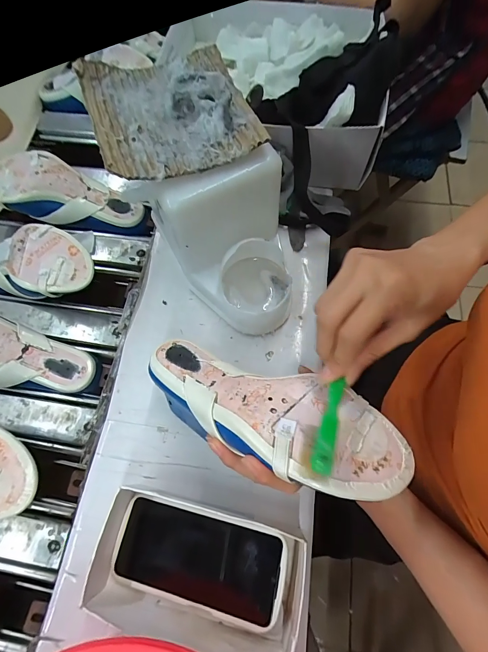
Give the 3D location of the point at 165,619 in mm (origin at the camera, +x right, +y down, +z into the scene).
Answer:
(-73, 273, 306)

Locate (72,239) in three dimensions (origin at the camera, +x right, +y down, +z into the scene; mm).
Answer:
(-236, -119, 452)

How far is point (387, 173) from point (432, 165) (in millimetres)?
95

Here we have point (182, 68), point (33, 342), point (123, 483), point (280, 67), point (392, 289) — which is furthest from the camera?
point (280, 67)

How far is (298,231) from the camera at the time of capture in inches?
18.73

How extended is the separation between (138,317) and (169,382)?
0.539 feet

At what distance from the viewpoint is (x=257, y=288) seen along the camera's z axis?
0.423m

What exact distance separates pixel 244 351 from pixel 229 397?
0.520ft

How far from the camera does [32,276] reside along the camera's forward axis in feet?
1.418

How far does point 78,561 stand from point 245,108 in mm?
504

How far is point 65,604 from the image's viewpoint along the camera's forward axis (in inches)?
12.93

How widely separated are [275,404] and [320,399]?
0.037 metres

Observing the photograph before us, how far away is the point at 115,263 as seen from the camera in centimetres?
51.9

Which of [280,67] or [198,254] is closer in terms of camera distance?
[198,254]

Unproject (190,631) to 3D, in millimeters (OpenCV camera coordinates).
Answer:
(-49, 277, 298)

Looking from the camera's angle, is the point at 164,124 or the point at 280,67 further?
the point at 280,67

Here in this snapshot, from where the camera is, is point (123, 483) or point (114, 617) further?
point (123, 483)

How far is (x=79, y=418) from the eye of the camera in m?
0.429

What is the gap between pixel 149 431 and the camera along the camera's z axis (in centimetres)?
39.2

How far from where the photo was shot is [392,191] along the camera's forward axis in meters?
0.912

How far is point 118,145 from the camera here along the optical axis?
0.318 m

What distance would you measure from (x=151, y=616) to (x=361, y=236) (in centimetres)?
138.7

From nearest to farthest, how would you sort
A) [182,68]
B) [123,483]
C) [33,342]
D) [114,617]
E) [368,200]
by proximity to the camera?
1. [114,617]
2. [182,68]
3. [123,483]
4. [33,342]
5. [368,200]
